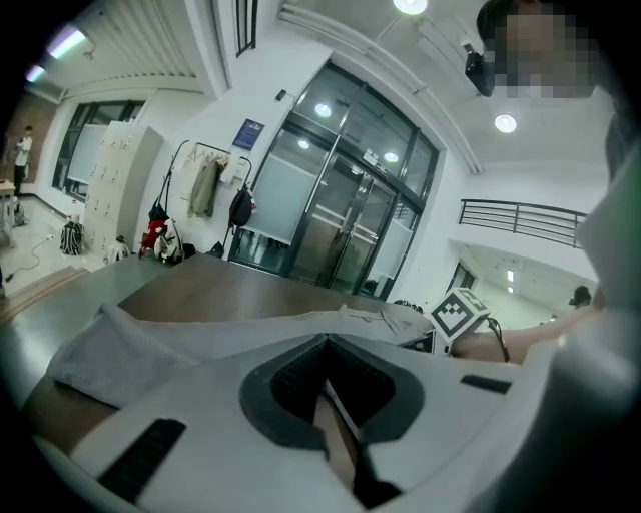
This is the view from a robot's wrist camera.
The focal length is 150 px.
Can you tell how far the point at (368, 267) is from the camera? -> Close to 306.5 centimeters.
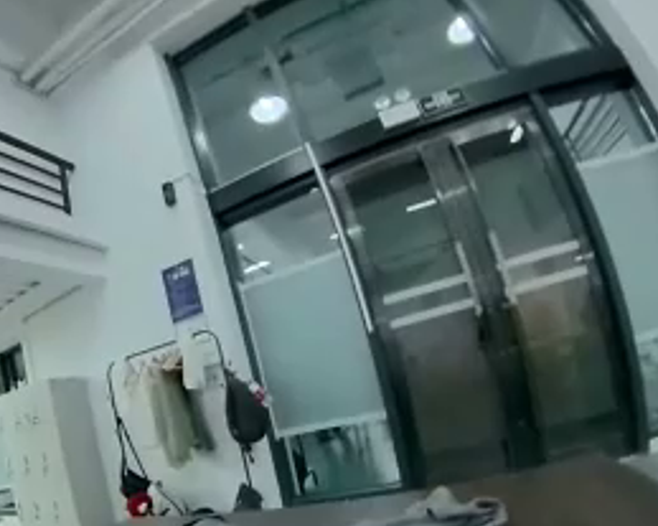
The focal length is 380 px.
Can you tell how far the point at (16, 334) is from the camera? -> Close to 319.7 centimeters.
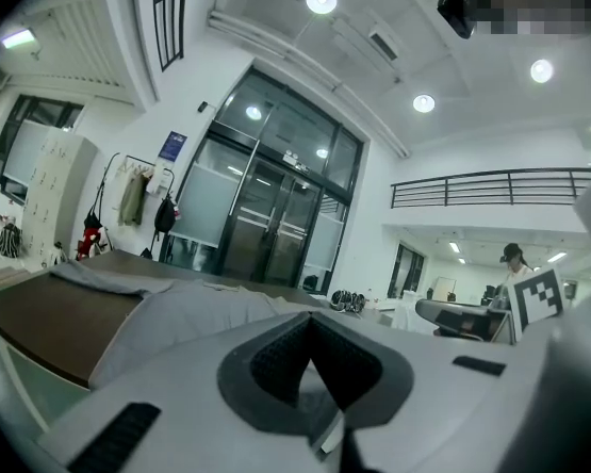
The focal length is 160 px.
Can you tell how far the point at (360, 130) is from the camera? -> Close to 356.8 centimeters.
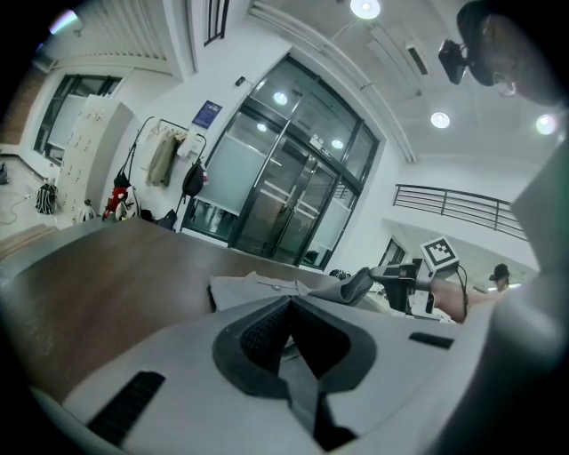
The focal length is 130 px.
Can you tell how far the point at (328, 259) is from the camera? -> Close to 353.5 centimeters.
